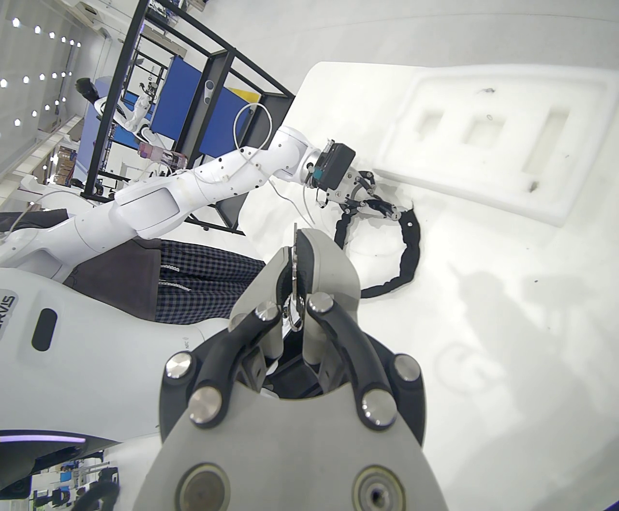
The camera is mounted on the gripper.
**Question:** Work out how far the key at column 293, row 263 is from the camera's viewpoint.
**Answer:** Close to 0.118m.

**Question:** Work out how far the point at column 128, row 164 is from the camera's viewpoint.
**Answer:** Close to 3.785m.

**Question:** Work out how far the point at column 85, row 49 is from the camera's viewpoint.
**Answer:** Close to 4.190m.

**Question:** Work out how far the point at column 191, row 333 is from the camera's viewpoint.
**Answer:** Close to 0.485m.

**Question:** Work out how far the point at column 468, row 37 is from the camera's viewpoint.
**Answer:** Close to 1.006m.

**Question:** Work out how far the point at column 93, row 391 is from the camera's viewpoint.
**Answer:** Close to 0.304m.

